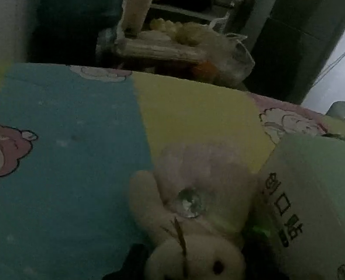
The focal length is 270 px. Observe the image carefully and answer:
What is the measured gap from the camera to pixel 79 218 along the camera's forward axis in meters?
0.13

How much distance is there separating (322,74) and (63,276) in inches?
93.09

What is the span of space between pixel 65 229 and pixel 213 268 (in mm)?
77

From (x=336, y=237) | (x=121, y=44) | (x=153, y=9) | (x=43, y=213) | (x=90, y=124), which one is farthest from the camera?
(x=153, y=9)

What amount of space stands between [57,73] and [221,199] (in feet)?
0.66

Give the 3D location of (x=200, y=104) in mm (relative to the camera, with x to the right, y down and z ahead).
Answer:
(26, -34, 250)

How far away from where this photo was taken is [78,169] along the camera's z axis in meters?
0.15

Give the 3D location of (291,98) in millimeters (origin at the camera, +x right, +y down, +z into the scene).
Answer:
(995, -380, 2100)

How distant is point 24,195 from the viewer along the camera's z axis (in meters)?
0.13

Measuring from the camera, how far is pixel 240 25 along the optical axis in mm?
1889

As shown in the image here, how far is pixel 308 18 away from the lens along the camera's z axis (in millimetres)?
1584

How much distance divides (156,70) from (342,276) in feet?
2.68

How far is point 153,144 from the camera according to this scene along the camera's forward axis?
18.8 cm

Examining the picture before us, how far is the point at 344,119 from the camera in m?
1.26

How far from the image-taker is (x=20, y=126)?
0.560 ft

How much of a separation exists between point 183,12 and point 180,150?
1685mm

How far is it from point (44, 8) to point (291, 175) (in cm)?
78.0

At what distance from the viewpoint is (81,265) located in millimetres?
111

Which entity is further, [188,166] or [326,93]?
[326,93]

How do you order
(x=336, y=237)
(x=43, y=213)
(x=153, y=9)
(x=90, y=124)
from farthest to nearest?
1. (x=153, y=9)
2. (x=90, y=124)
3. (x=43, y=213)
4. (x=336, y=237)

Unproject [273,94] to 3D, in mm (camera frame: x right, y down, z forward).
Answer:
(803, -384, 2038)

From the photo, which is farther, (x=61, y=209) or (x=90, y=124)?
(x=90, y=124)
